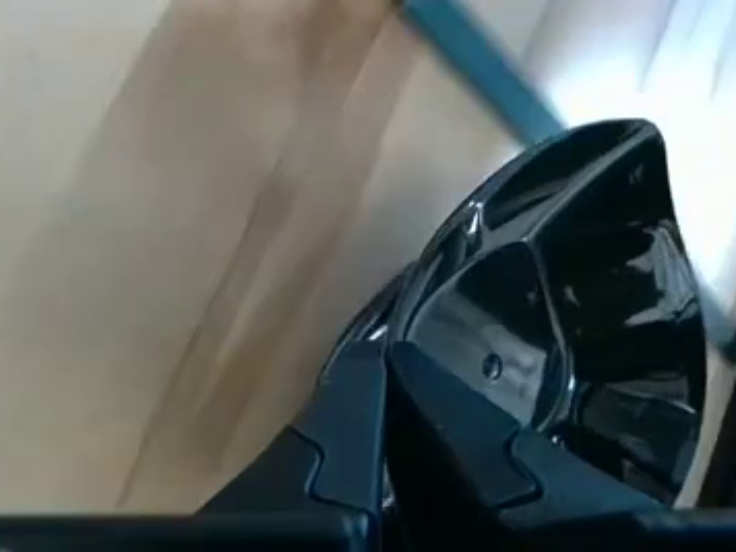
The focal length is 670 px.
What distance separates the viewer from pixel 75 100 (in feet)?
0.385

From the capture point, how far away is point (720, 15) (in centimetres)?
25.9

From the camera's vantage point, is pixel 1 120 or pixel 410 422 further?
pixel 1 120

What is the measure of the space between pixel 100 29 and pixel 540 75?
12.6cm

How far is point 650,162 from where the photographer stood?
5.89 inches

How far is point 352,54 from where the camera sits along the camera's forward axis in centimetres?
15.4

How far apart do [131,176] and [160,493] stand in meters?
0.063

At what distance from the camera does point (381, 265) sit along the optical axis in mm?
166

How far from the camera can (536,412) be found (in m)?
0.144

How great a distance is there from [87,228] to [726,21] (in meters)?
0.251

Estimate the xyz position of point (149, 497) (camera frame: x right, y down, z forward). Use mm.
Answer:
(-44, 44, 134)

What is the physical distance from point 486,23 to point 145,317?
0.118 m

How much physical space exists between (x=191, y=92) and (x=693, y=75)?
198 mm

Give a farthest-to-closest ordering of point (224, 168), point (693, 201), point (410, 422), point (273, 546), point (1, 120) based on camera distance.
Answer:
1. point (693, 201)
2. point (224, 168)
3. point (1, 120)
4. point (410, 422)
5. point (273, 546)

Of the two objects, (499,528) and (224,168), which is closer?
(499,528)

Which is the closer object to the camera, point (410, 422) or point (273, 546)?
point (273, 546)

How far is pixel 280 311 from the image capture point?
0.488ft

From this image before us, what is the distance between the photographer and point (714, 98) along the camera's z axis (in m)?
0.261

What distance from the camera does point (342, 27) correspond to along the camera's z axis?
152mm

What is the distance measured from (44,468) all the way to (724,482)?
0.262 metres

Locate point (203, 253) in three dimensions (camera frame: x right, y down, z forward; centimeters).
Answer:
(-3.4, -0.5, 13.6)

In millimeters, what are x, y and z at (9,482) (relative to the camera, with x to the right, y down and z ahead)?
(-64, 37, 117)

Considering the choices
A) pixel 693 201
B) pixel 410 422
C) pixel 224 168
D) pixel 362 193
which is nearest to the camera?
pixel 410 422
